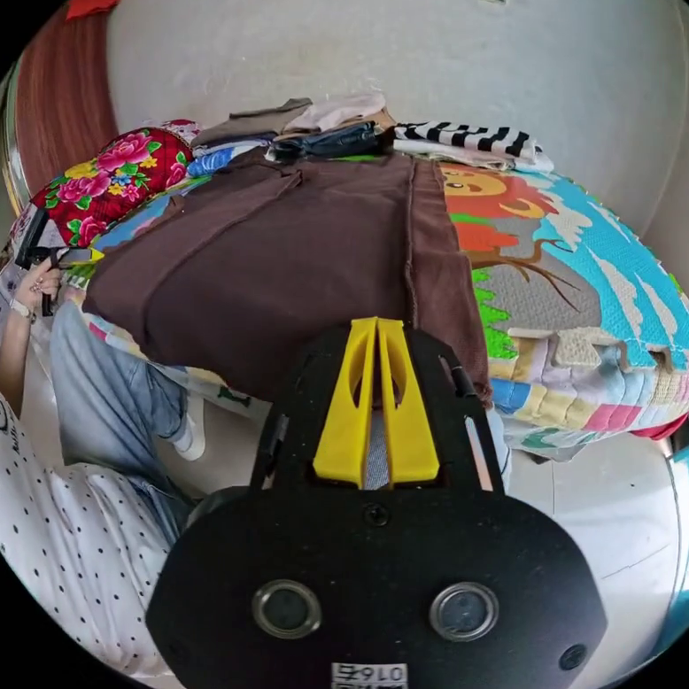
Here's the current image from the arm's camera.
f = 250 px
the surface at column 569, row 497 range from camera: 63 cm.
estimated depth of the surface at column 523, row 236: 31 cm.
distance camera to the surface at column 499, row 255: 29 cm.
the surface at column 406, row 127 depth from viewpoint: 65 cm.
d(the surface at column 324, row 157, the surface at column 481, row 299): 91 cm.
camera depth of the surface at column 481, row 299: 25 cm.
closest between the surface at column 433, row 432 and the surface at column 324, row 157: The surface at column 433, row 432.
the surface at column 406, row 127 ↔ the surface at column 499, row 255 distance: 73 cm.
